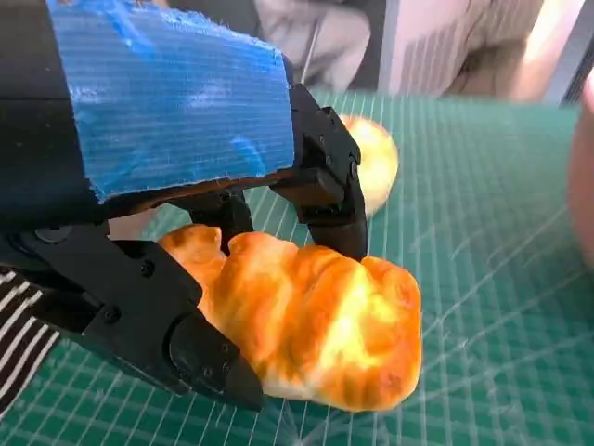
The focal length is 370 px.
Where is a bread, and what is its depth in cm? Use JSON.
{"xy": [325, 324], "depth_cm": 10.5}
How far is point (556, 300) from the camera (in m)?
0.21
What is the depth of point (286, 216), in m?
0.26
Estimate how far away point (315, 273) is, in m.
0.12
